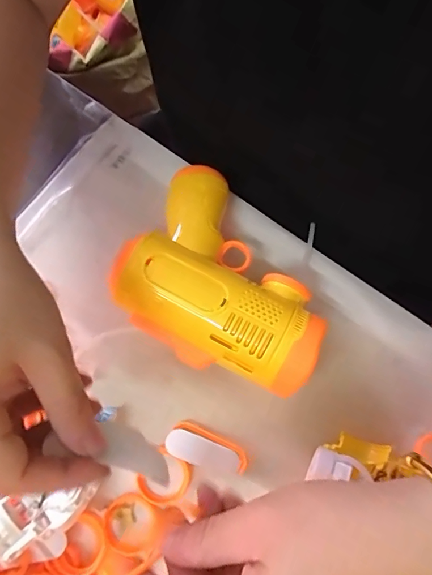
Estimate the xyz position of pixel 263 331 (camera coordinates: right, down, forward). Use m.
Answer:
(0.028, 0.026, 0.255)

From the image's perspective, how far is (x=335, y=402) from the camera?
0.300m

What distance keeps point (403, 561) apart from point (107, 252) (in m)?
0.259

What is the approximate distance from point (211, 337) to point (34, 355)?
0.107 m

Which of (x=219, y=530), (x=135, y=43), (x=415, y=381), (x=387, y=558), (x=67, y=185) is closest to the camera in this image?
(x=387, y=558)

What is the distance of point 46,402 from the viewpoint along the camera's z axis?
0.187 meters

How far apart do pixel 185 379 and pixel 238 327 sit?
0.070m

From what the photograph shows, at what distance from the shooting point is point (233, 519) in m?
0.186

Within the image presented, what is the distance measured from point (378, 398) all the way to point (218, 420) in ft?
0.362

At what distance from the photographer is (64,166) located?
33.8 cm

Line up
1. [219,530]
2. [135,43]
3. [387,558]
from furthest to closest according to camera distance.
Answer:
[135,43], [219,530], [387,558]

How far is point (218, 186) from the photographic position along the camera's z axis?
308 millimetres

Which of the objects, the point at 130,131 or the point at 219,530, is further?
the point at 130,131

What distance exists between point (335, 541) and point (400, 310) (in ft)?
0.625

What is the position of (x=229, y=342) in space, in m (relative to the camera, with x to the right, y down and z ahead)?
(0.008, 0.033, 0.257)

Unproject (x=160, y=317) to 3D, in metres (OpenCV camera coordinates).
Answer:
(-0.034, 0.018, 0.266)

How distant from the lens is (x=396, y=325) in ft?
1.023

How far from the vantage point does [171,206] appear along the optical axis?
0.301 metres

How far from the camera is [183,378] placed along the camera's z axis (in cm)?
30.2

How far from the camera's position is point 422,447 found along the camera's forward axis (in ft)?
0.884

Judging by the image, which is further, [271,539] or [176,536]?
[176,536]

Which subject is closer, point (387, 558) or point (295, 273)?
point (387, 558)

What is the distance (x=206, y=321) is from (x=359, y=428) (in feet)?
0.430
